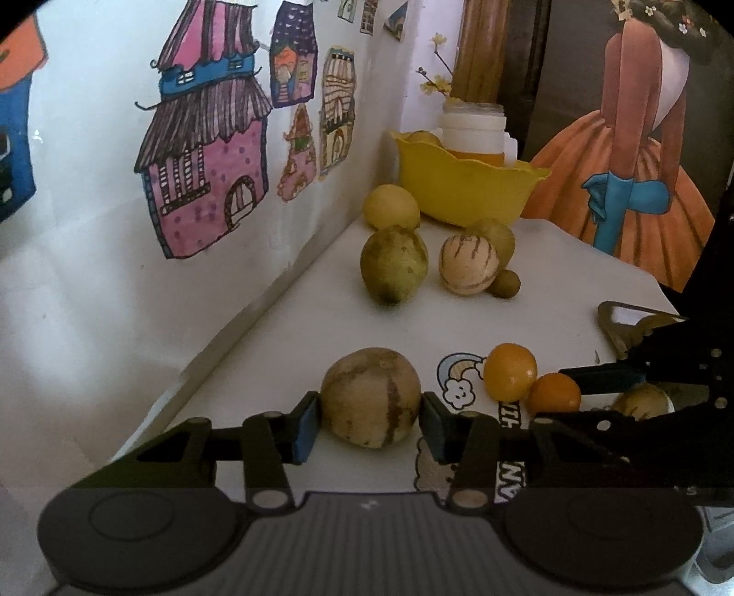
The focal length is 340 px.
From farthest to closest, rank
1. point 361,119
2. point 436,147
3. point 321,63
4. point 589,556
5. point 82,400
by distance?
point 436,147 > point 361,119 > point 321,63 > point 82,400 > point 589,556

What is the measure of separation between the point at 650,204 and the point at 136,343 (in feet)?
3.08

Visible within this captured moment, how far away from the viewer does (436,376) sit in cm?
20.2

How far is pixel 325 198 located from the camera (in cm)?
25.3

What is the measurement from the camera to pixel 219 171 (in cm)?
12.7

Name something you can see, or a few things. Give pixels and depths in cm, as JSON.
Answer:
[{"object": "striped melon", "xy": [370, 397], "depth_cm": 13.3}, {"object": "bench", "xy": [285, 349], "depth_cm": 19.9}]

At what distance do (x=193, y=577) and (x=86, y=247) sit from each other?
3.77 inches

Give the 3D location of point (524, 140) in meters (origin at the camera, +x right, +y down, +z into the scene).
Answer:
(0.338, -0.390, 0.616)

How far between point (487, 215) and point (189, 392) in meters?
0.35

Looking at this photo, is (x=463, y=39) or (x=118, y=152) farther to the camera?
(x=463, y=39)

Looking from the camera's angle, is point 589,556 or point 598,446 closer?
point 589,556

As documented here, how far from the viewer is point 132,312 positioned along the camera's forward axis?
0.10 metres

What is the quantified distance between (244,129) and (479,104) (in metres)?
0.33

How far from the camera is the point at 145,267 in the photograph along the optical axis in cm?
10.4

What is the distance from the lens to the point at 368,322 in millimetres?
235

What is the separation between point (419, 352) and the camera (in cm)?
21.8

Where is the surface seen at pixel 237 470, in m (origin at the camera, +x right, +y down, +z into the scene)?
(-0.059, 0.068, 0.132)

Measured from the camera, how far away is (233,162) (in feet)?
0.44
